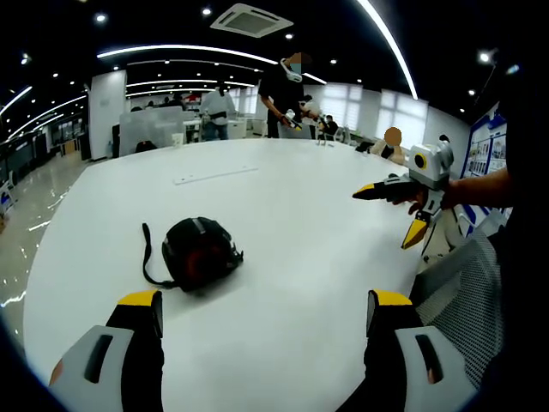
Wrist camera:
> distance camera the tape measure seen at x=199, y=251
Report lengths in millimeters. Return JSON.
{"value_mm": 182}
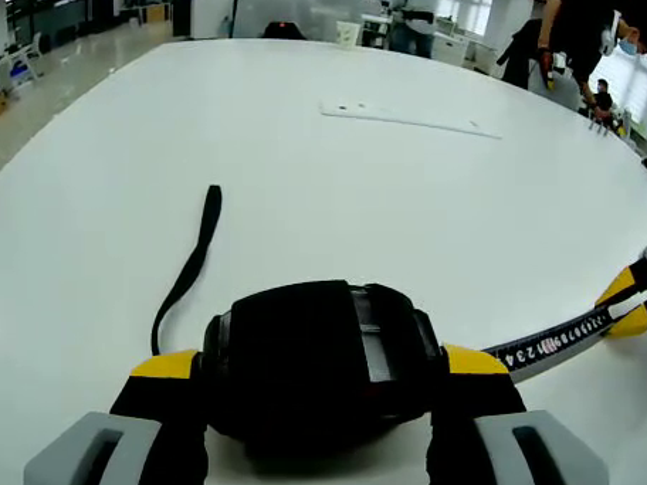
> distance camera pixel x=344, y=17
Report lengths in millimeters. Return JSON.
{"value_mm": 832}
